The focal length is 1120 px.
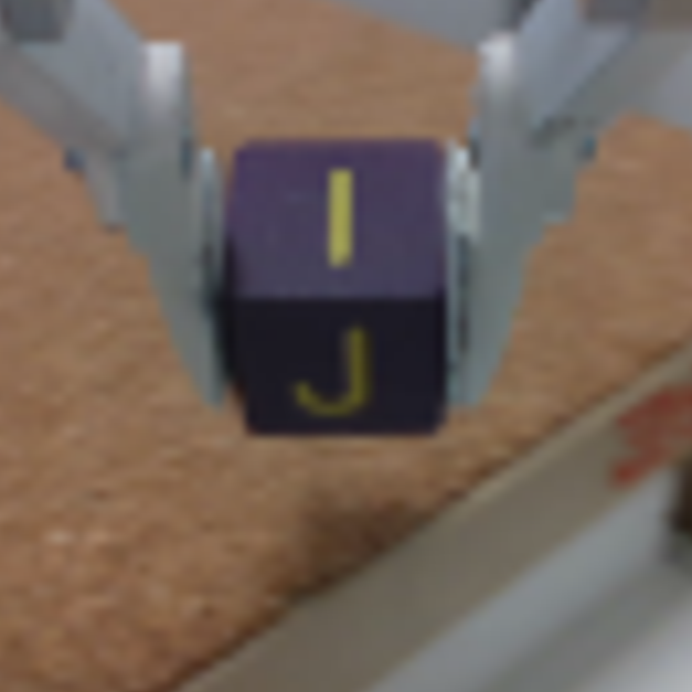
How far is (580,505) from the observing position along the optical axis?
0.280 m

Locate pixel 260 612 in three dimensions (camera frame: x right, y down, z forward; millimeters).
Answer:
(-16, 52, 218)

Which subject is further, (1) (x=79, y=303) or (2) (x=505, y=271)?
(1) (x=79, y=303)

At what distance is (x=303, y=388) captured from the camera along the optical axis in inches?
7.76

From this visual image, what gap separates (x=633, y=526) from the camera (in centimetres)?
34.2

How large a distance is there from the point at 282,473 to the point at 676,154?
7.45 inches

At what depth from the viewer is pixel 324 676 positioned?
237mm

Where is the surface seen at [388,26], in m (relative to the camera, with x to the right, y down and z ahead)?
(0.018, -0.134, 0.468)

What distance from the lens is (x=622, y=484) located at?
11.42 inches

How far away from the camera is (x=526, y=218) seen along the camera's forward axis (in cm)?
16.7

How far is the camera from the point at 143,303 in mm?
307

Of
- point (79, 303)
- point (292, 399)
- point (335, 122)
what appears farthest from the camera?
point (335, 122)

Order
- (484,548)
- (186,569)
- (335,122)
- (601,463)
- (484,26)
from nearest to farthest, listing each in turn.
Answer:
1. (186,569)
2. (484,548)
3. (601,463)
4. (335,122)
5. (484,26)

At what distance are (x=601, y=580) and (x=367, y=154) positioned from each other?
195mm

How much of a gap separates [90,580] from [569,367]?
12.5 cm

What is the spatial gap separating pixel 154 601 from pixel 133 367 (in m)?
0.078

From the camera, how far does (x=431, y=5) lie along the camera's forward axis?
0.958 meters

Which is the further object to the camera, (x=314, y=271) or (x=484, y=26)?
(x=484, y=26)

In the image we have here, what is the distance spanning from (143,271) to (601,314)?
0.128 meters

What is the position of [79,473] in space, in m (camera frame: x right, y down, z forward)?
(-0.059, 0.029, 0.252)

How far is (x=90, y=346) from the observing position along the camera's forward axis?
292mm

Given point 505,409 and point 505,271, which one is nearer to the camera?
point 505,271

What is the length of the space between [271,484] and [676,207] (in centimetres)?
16.3
